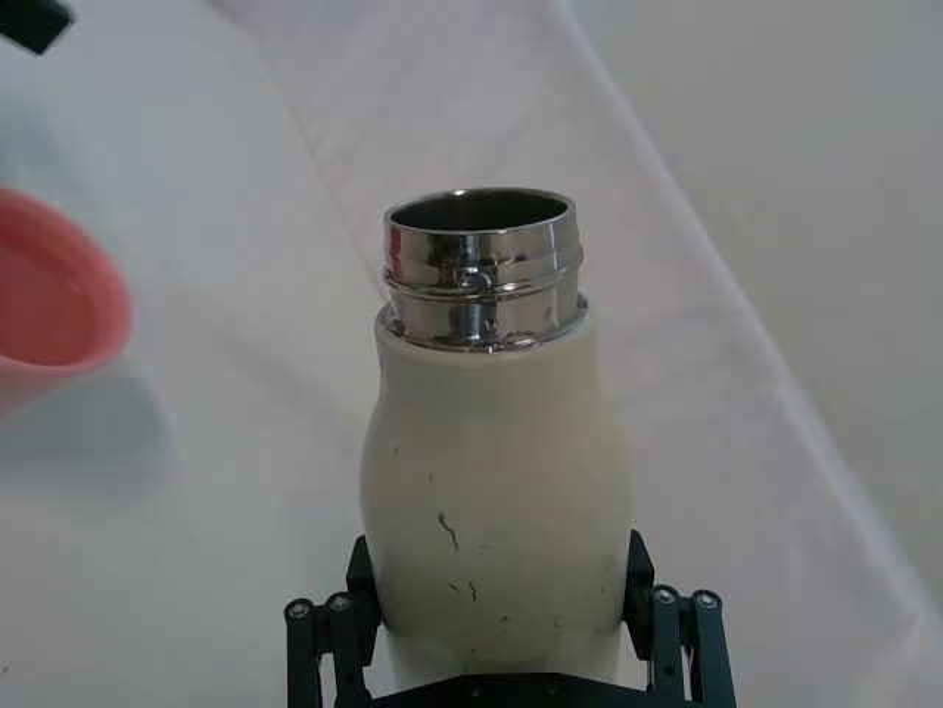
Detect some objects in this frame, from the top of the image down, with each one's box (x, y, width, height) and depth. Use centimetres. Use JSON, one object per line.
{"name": "pink plastic cup", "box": [0, 189, 131, 228], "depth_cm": 20.2}
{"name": "black plastic part", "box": [284, 531, 451, 177], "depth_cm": 13.7}

